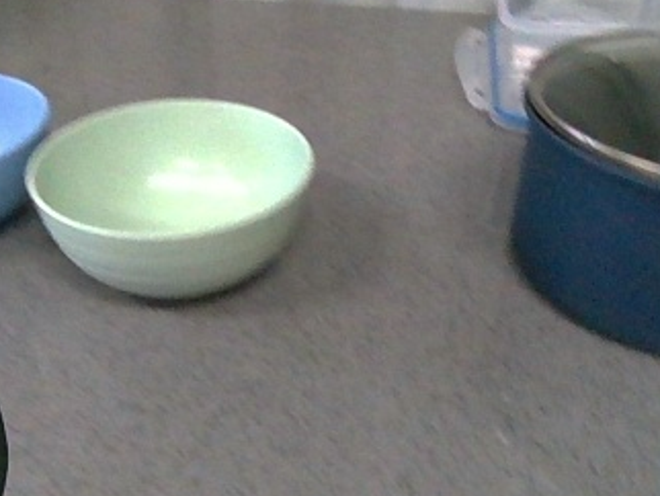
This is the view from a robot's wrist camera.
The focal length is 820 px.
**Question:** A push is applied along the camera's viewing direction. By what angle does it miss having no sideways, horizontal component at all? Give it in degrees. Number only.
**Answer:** 56

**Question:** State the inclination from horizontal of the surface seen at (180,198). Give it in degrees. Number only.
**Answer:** 38

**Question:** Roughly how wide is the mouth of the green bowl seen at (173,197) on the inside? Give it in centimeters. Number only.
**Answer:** 12

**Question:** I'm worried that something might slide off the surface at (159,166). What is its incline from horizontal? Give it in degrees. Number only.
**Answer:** 61

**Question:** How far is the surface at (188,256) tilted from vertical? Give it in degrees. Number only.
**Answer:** 16

